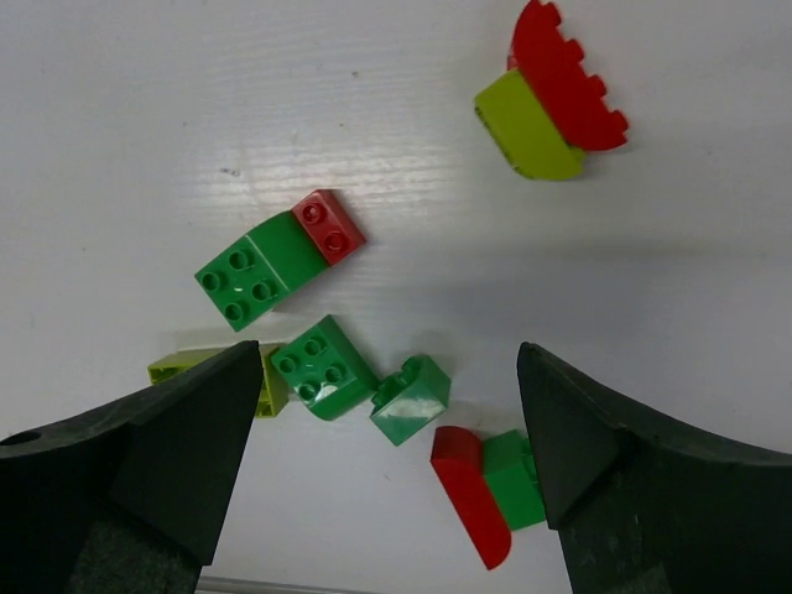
camera depth of the yellow-green lego located at (x=510, y=110) = 7.3 inches
camera depth of the green lego located at (x=411, y=399) = 8.6 inches
camera depth of the red lego located at (x=319, y=213) = 8.4 inches
camera depth of the green brick located at (x=323, y=368) = 9.1 inches
the red lego located at (x=319, y=213) left-right relation to gripper = left
the yellow-green lego located at (x=510, y=110) horizontal offset from tool tip = right 1.8 inches
hand lateral shift for the green lego located at (x=411, y=399) = right 0.3 inches
